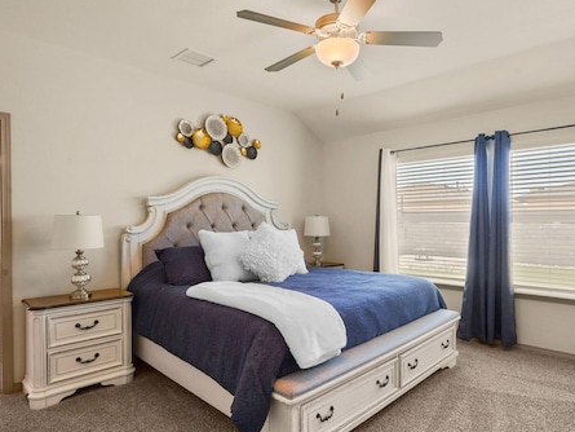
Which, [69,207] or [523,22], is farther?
[69,207]

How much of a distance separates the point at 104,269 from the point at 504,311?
142 inches

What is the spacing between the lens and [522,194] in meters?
3.48

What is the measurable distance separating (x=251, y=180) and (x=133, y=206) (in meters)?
1.33

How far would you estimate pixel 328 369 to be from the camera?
6.55 ft

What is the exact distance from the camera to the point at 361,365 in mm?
2105

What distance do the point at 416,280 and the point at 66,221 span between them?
105 inches

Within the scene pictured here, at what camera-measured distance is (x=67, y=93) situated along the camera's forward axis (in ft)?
10.5

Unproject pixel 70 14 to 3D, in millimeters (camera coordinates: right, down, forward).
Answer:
(-1414, -1323, 2686)

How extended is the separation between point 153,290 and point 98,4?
1.96 meters

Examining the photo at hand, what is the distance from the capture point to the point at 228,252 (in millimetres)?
3294

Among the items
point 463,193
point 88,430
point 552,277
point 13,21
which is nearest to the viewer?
point 88,430

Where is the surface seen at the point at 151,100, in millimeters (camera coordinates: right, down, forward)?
(-1222, -1057, 3652)

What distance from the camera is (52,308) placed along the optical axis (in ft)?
8.87

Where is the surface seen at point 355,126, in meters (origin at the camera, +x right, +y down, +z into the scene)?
(0.86, -1.11, 4.67)

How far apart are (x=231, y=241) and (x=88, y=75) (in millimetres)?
1771

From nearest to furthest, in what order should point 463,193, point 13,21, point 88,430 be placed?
point 88,430
point 13,21
point 463,193

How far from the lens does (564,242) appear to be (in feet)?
10.7

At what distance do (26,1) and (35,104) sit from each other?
75 cm

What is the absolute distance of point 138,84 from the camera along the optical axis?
141 inches

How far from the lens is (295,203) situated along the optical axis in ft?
16.0

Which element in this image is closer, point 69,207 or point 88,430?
point 88,430

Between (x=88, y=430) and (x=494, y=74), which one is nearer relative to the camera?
(x=88, y=430)
